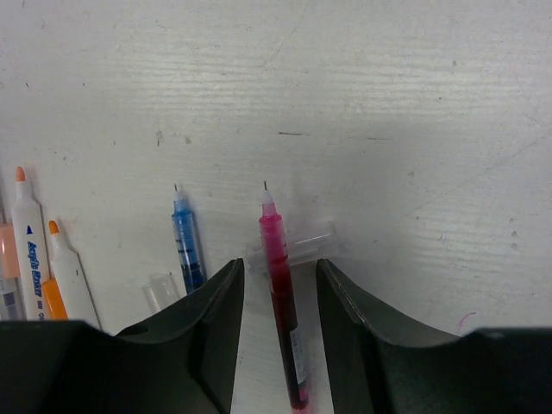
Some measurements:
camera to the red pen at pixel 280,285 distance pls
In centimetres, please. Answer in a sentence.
The distance between the lens and the red pen at pixel 280,285 is 14.4 centimetres.
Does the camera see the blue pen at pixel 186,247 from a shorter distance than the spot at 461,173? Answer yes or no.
no
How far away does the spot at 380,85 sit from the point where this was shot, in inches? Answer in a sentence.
In camera coordinates, the spot at 380,85 has a depth of 5.1 inches.
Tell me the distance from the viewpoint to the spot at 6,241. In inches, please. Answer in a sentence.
The estimated depth of the spot at 6,241 from the camera is 7.4 inches.
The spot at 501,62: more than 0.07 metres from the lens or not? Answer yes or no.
yes
